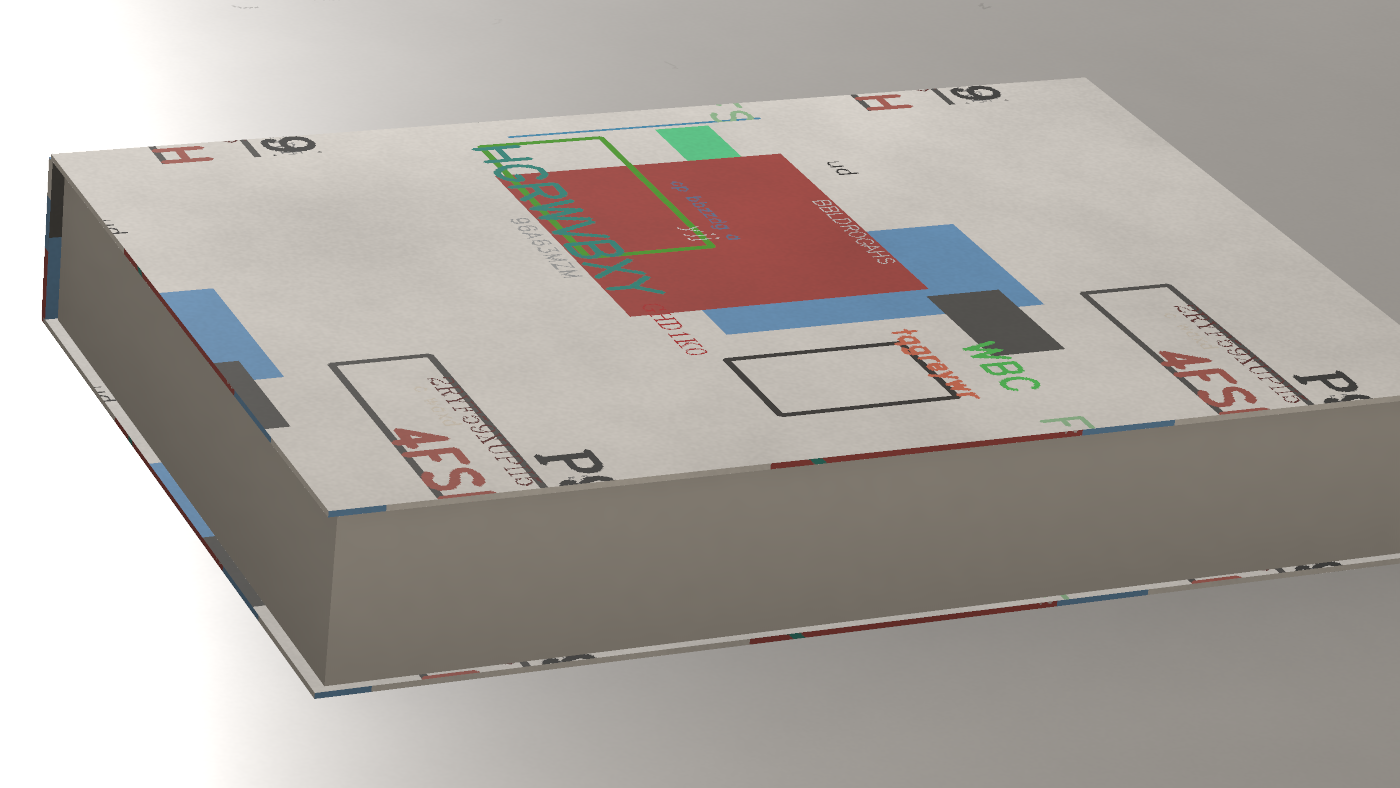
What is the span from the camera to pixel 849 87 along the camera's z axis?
929mm

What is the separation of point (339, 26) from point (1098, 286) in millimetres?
211

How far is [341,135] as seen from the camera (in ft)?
2.633

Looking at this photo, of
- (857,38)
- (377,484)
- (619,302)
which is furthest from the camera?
(857,38)

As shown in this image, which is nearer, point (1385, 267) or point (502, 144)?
point (502, 144)

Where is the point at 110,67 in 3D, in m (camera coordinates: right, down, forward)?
(-0.110, -0.061, 0.900)

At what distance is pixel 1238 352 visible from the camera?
75.9 cm

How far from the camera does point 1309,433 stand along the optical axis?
29.45 inches

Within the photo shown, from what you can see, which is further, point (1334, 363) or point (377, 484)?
point (1334, 363)

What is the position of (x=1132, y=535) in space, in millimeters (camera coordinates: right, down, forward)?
(67, 22, 742)

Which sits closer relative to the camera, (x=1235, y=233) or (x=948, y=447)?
(x=948, y=447)

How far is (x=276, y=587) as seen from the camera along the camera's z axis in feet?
2.320

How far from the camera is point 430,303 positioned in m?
0.745

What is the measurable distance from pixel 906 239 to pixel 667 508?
0.101 m

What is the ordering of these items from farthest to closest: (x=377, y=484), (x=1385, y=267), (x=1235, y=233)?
(x=1385, y=267) → (x=1235, y=233) → (x=377, y=484)

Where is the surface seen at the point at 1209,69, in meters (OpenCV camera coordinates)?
(0.101, -0.064, 0.958)

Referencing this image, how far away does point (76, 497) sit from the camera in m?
0.740

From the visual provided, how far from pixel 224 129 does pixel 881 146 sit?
131 mm

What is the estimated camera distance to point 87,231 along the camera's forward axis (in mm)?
776

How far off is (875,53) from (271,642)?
11.05 inches

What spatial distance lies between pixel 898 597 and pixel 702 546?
36 millimetres

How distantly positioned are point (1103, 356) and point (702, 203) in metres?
0.078

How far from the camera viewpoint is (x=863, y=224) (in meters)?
0.790
